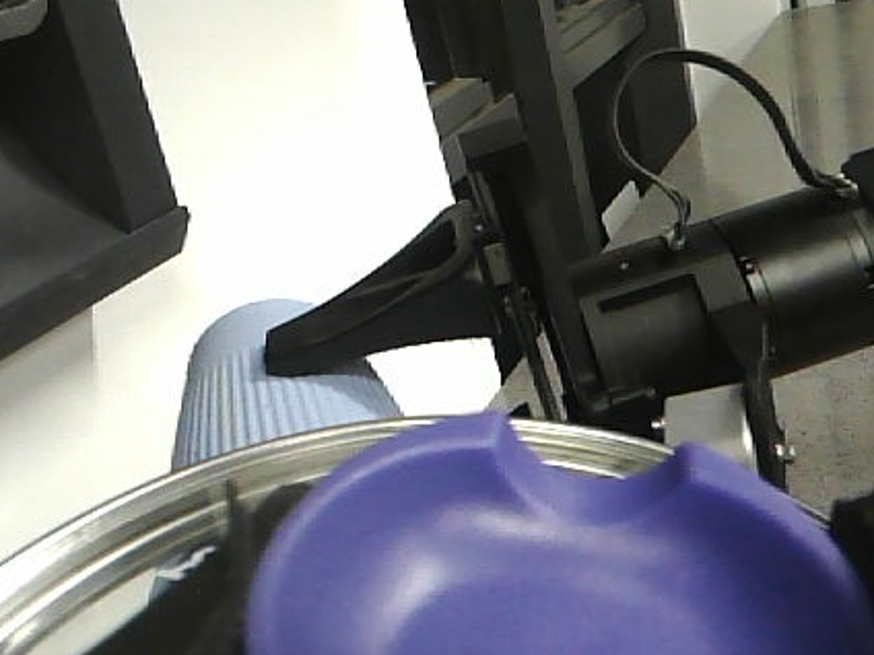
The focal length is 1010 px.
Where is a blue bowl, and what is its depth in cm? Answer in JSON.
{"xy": [499, 631], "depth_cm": 8.8}
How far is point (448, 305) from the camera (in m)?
0.329
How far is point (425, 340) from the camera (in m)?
0.338
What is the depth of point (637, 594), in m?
0.091
